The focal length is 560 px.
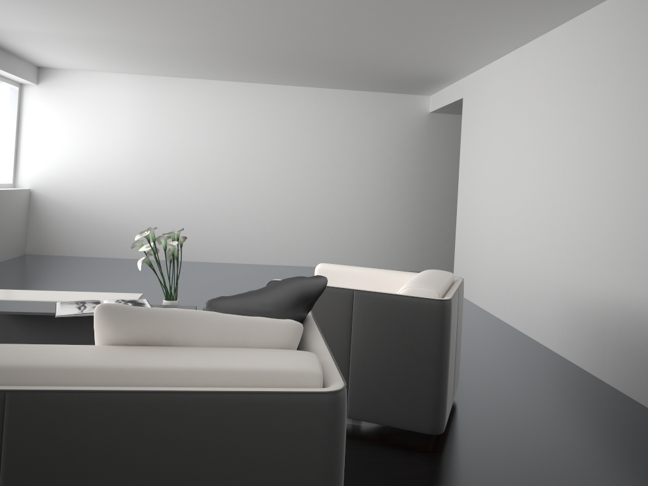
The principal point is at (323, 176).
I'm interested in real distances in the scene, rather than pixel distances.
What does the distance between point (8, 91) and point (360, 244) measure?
203 inches

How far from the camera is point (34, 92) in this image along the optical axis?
7.44 m

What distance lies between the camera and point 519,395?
320 centimetres

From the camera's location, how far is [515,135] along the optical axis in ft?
16.6

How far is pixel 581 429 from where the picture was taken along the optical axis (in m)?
2.79

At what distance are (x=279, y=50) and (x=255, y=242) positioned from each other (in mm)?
2983

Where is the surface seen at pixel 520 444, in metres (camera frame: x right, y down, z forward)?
(0.91, 1.24, 2.58)

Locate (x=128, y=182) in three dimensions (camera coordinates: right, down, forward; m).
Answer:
(-2.64, 0.09, 7.55)

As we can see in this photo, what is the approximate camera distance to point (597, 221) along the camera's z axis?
3722 mm

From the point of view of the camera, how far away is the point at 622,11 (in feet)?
11.8

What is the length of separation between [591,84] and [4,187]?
6839 mm

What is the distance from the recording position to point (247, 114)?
7.71 meters

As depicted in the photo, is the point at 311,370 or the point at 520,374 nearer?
the point at 311,370

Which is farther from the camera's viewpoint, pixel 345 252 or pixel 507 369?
pixel 345 252

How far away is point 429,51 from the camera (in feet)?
17.8

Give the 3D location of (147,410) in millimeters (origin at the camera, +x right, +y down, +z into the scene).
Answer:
(-398, 527, 1253)

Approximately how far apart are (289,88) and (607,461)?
6110 millimetres

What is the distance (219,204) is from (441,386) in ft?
18.2

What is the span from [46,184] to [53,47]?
2096mm

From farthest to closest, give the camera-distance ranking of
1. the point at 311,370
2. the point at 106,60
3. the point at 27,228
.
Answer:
1. the point at 27,228
2. the point at 106,60
3. the point at 311,370

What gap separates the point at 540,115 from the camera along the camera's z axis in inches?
182

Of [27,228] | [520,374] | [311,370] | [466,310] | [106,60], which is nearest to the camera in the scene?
[311,370]

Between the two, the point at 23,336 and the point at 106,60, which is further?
the point at 106,60
